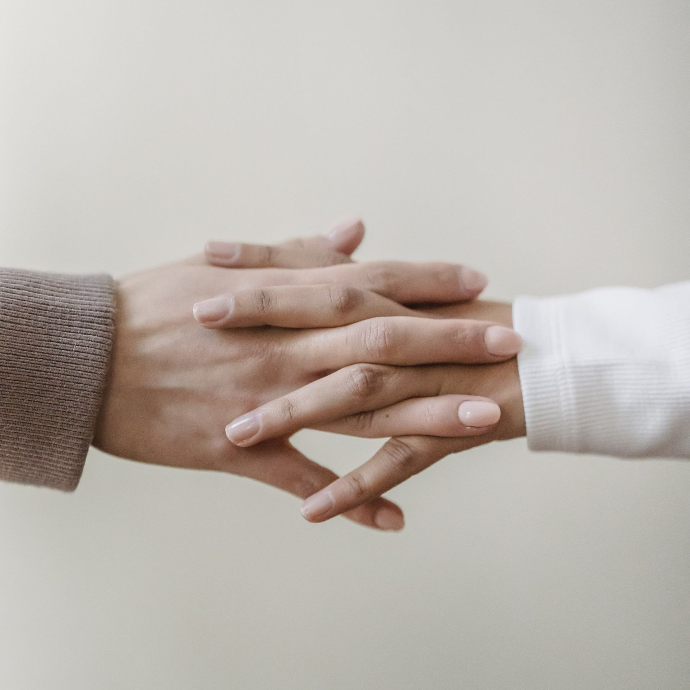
Prompt: The ribbed cuff seen at (543,375) — how long is it? A rough figure will do. Don't use digits.
Response: seven centimetres

Prompt: Estimate the camera's range to the ribbed cuff seen at (543,375). A rough figure will do. Don't use digits.
Response: forty-one centimetres

